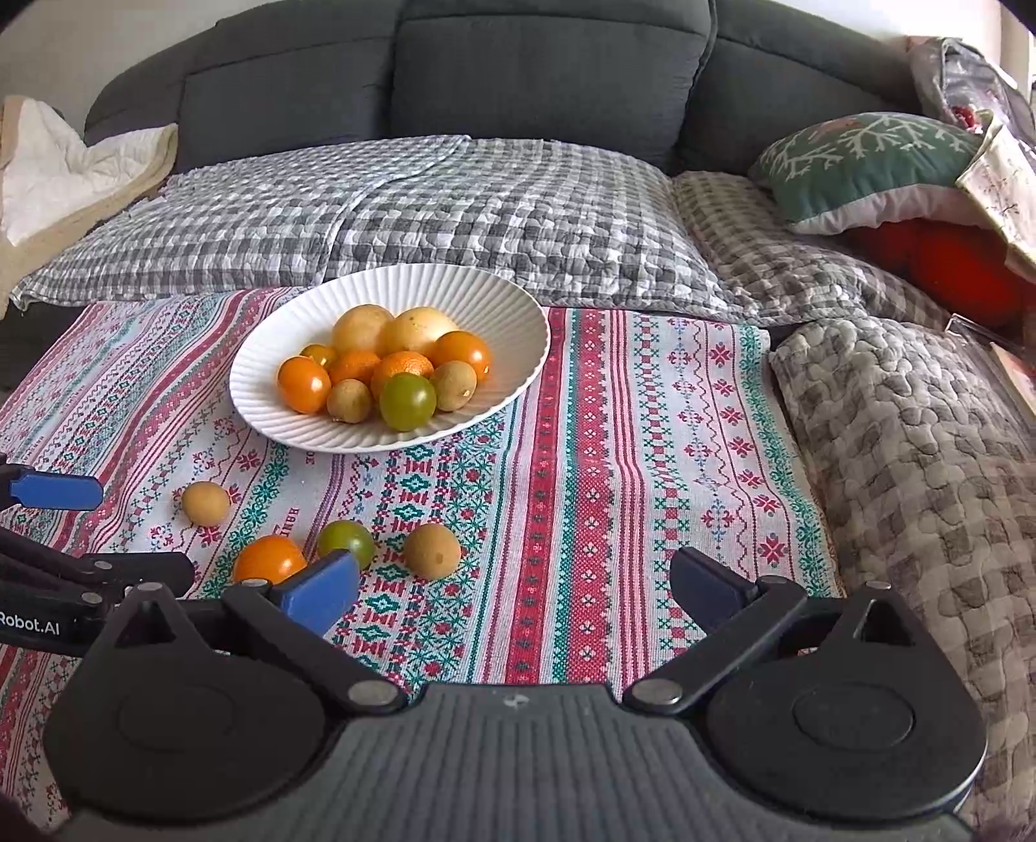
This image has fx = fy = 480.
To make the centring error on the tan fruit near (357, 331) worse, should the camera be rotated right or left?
right
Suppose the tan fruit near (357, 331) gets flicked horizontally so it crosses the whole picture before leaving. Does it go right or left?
right
